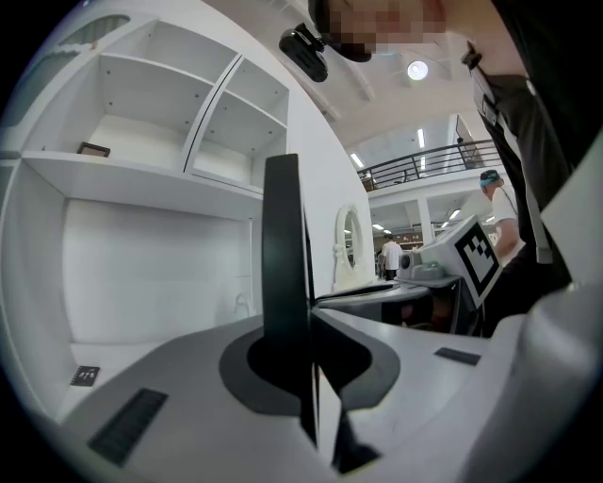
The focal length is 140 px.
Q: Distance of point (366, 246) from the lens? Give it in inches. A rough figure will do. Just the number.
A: 65
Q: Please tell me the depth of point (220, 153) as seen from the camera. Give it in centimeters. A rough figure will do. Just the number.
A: 48
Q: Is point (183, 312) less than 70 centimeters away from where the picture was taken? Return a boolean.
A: true
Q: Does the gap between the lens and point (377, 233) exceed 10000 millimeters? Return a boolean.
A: false
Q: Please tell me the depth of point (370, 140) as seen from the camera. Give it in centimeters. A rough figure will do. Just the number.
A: 398
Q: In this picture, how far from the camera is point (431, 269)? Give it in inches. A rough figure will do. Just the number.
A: 4
